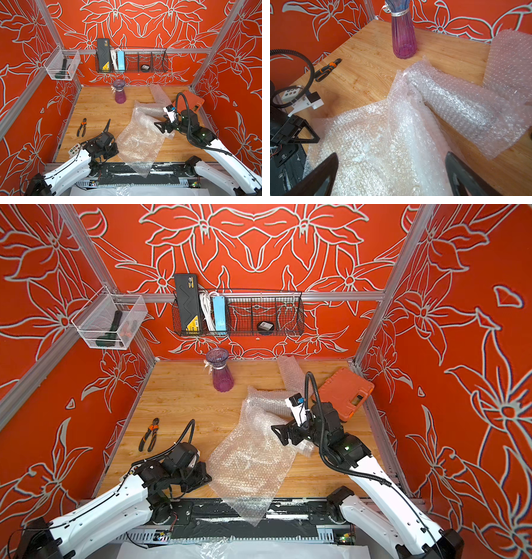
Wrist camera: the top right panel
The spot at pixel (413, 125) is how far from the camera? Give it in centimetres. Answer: approx. 25.7 centimetres
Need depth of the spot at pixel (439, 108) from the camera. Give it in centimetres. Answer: approx. 28.5 centimetres
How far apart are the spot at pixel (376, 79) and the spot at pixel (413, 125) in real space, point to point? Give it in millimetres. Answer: approx. 278 millimetres
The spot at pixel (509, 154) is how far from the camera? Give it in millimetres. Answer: approx. 277 millimetres
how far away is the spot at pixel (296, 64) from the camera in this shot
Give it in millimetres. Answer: approx. 559 millimetres
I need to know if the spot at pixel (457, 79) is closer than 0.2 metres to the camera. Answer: nope
